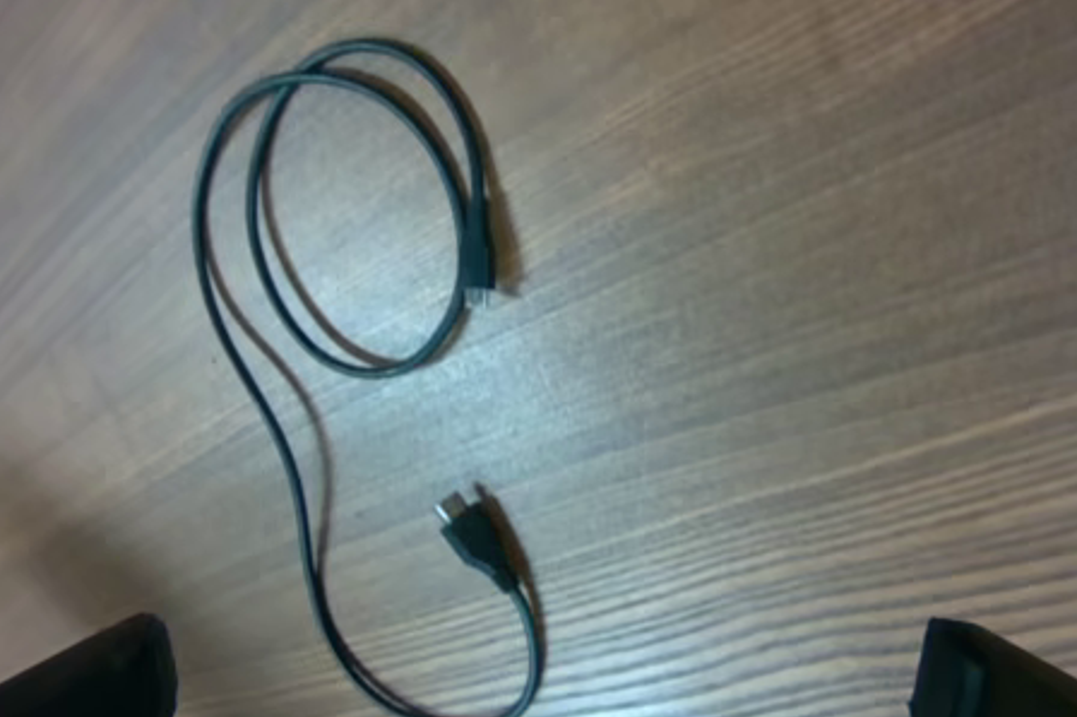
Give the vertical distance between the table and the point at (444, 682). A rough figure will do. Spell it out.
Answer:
zero centimetres
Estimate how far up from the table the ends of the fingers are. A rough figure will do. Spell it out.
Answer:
twenty-one centimetres
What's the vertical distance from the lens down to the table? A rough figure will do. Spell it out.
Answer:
twenty-nine centimetres
